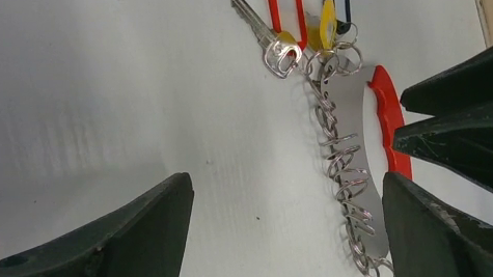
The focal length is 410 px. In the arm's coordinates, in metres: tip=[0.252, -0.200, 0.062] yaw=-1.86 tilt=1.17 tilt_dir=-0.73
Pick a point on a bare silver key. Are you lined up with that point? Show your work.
Bare silver key: pixel (281, 56)
Spot straight below the gripper: (203, 179)
Gap right in the picture: about 0.047 m
Gap up in the picture: about 0.066 m
Picture right, in the arm's axes = (cos(yaw), sin(yaw)) = (cos(-1.86), sin(-1.86)) = (-0.285, -0.958)
Picture up, in the arm's axes = (-sin(yaw), cos(yaw)) = (0.958, -0.285)
Move = gap right * picture right + gap up * picture up = 0.047 * (-0.285, -0.958) + 0.066 * (0.958, -0.285) = (0.050, -0.064) m
Target = tip + move = (0.252, -0.200) + (0.050, -0.064) = (0.302, -0.264) m
Distance to move = sqrt(0.050^2 + (-0.064)^2) = 0.081 m
Lined up (within 0.02 m)? 0.081 >= 0.02, so no
